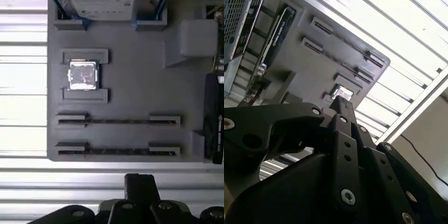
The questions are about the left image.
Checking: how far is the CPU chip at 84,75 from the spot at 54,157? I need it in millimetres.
106
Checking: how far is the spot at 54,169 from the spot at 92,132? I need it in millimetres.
68
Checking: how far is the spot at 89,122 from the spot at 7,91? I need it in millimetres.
111
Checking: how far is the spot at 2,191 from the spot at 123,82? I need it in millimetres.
203
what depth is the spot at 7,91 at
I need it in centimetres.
37.7
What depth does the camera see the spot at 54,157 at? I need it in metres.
0.373
